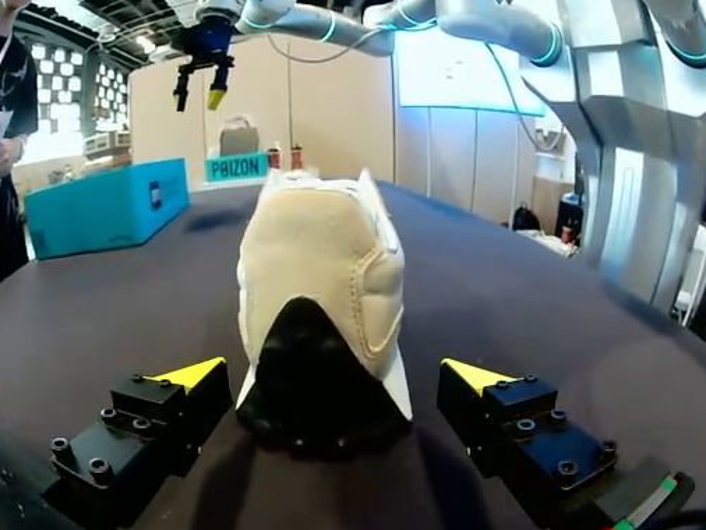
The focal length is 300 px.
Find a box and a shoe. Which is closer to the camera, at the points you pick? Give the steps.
Box: at (112, 209), depth ≈ 40.0 cm
Shoe: at (320, 244), depth ≈ 10.1 cm
Compare the depths: 10.1 < 40.0
Answer: shoe
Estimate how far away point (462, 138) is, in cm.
230.5
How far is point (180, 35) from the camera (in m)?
0.347
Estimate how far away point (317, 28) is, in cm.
58.7
